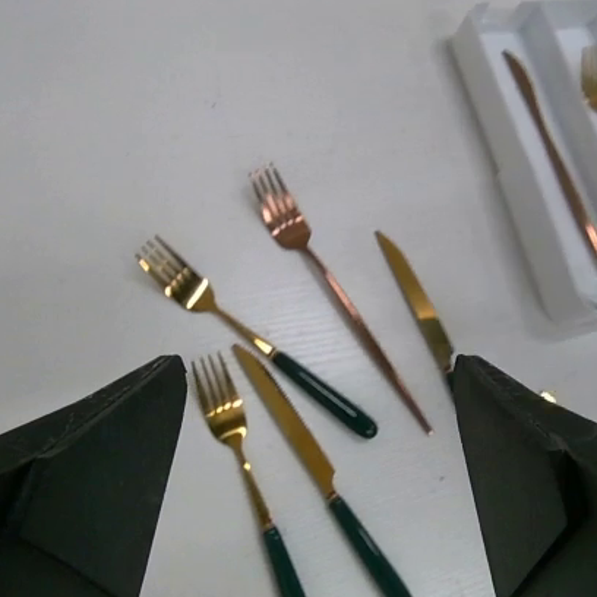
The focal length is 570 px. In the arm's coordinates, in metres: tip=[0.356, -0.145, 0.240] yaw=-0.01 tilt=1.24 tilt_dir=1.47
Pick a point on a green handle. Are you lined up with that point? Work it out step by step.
Green handle: pixel (378, 564)
Where the gripper would land if lowered straight down: (239, 448)
Error right in the picture ~ 0.088 m
Error up in the picture ~ -0.068 m
Picture right, in the arm's axes = (cos(yaw), sin(yaw)) = (cos(-0.01), sin(-0.01)) = (1.000, -0.010)
Picture up, in the arm's axes = (-sin(yaw), cos(yaw)) = (0.010, 1.000)
Move = error right * picture right + error up * picture up = 0.088 * (1.000, -0.010) + (-0.068) * (0.010, 1.000) = (0.087, -0.069) m
New position = tip + move = (0.356, -0.145) + (0.087, -0.069) = (0.443, -0.214) m
Distance to move = sqrt(0.087**2 + (-0.069)**2) = 0.111 m
Lined up (within 0.02 m)? 0.111 >= 0.02, so no
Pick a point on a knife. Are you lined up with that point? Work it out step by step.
Knife: pixel (272, 398)
Where the gripper would land if lowered straight down: (239, 448)
Error right in the picture ~ 0.020 m
Error up in the picture ~ 0.031 m
Picture right, in the arm's axes = (cos(yaw), sin(yaw)) = (cos(-0.01), sin(-0.01)) = (1.000, -0.010)
Picture up, in the arm's axes = (-sin(yaw), cos(yaw)) = (0.010, 1.000)
Move = error right * picture right + error up * picture up = 0.020 * (1.000, -0.010) + 0.031 * (0.010, 1.000) = (0.020, 0.031) m
New position = tip + move = (0.356, -0.145) + (0.020, 0.031) = (0.376, -0.114) m
Distance to move = sqrt(0.020**2 + 0.031**2) = 0.037 m
Lined up (within 0.02 m)? 0.037 >= 0.02, so no
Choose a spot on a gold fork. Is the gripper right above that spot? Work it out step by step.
Gold fork: pixel (283, 217)
Where the gripper would land if lowered straight down: (239, 448)
Error right in the picture ~ 0.021 m
Error up in the picture ~ 0.158 m
Picture right, in the arm's axes = (cos(yaw), sin(yaw)) = (cos(-0.01), sin(-0.01)) = (1.000, -0.010)
Picture up, in the arm's axes = (-sin(yaw), cos(yaw)) = (0.010, 1.000)
Move = error right * picture right + error up * picture up = 0.021 * (1.000, -0.010) + 0.158 * (0.010, 1.000) = (0.023, 0.158) m
New position = tip + move = (0.356, -0.145) + (0.023, 0.158) = (0.379, 0.013) m
Distance to move = sqrt(0.023**2 + 0.158**2) = 0.160 m
Lined up (within 0.02 m)? 0.160 >= 0.02, so no
